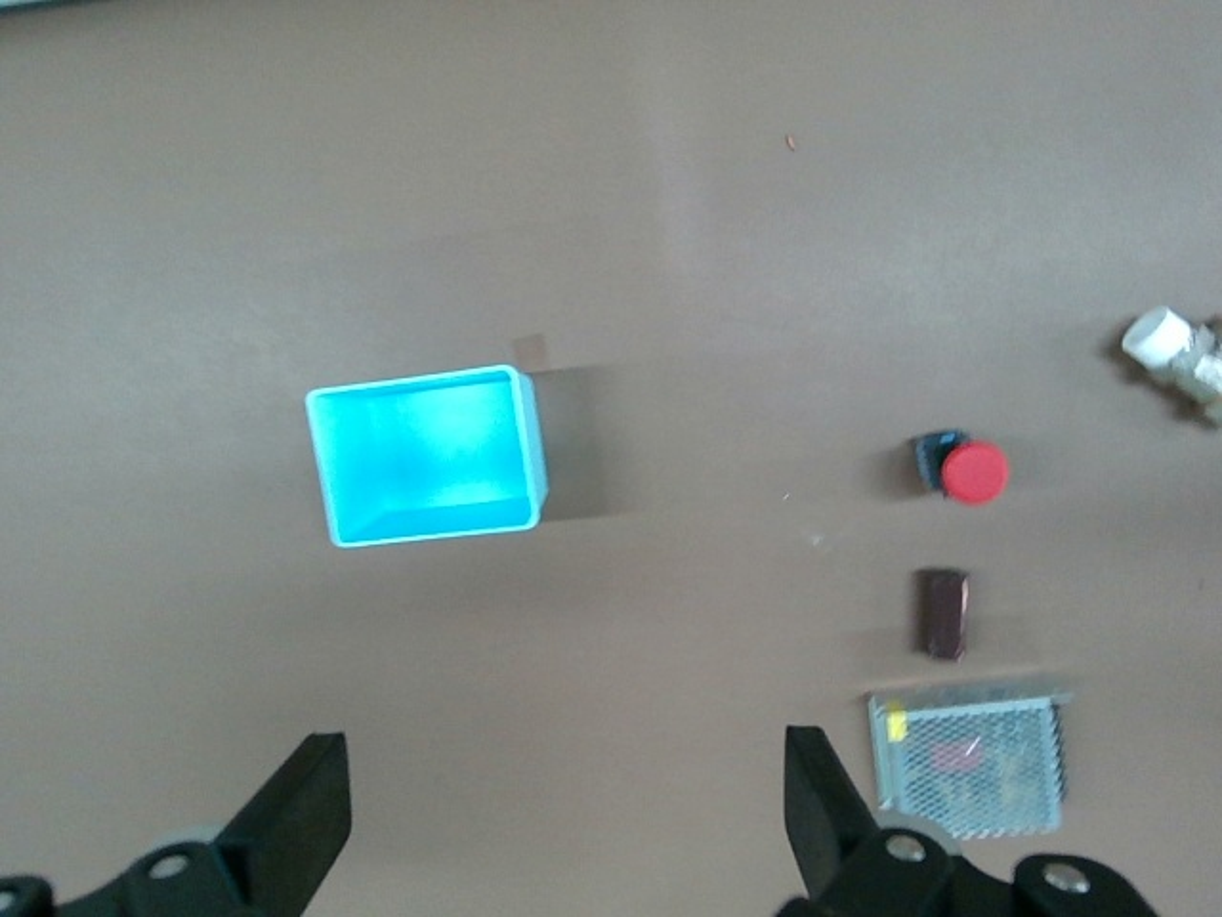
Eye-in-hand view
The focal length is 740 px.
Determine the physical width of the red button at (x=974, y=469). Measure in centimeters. 4 cm.
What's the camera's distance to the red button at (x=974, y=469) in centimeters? 45 cm.
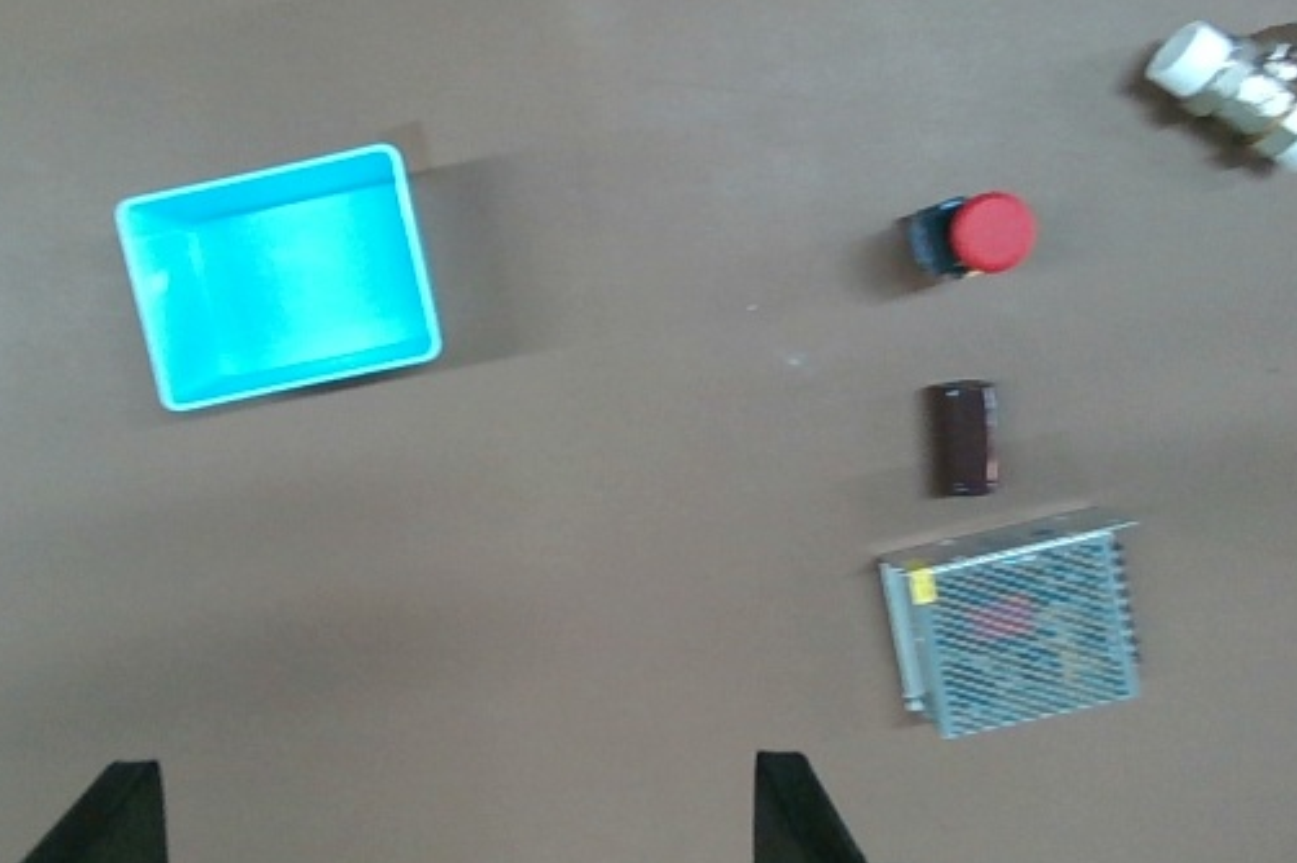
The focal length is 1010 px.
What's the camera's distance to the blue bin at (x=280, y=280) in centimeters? 57 cm.
